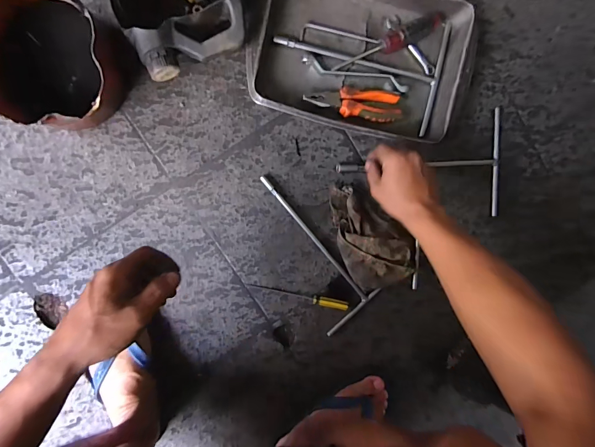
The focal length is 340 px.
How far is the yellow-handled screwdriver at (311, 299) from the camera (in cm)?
60.6
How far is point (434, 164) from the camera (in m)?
0.604
